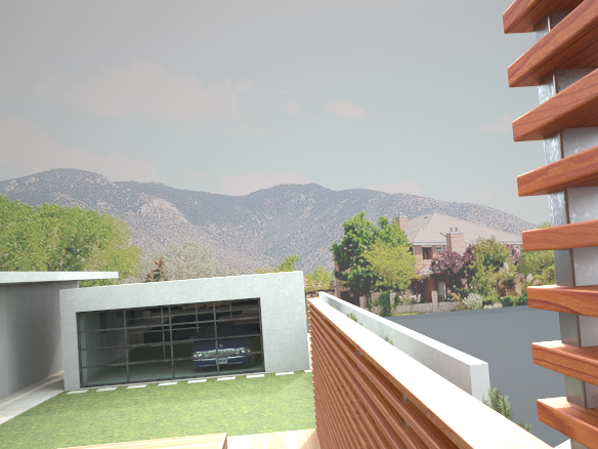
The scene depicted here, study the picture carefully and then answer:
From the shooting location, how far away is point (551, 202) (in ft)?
4.37

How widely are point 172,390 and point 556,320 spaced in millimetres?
24208

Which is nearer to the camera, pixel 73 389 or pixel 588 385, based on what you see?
pixel 588 385

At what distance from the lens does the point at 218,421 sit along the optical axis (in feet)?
57.6

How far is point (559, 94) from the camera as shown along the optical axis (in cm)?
115

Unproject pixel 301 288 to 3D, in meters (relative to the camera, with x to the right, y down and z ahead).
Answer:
(0.09, 1.83, 26.01)

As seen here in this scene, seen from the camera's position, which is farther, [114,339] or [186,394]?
[114,339]

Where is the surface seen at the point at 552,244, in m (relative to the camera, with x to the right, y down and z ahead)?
(0.35, 0.03, 1.23)

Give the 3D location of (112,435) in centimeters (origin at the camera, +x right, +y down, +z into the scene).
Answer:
(-342, 387, 1708)

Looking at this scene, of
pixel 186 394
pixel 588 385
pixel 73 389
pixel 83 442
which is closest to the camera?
pixel 588 385

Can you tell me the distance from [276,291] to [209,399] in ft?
18.1

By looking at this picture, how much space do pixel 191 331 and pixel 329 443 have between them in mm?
17603

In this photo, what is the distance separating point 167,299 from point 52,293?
7108 mm

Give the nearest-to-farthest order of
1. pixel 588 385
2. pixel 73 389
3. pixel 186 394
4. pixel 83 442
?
1. pixel 588 385
2. pixel 83 442
3. pixel 186 394
4. pixel 73 389

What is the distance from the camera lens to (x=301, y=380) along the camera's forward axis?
76.1 ft

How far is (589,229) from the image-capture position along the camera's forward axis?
3.53ft

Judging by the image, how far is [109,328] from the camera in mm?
25976

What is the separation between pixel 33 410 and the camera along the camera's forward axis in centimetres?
2187

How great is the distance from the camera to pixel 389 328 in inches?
585

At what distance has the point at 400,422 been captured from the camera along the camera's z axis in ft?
10.5

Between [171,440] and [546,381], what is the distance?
559 inches

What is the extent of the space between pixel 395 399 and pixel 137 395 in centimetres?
2075
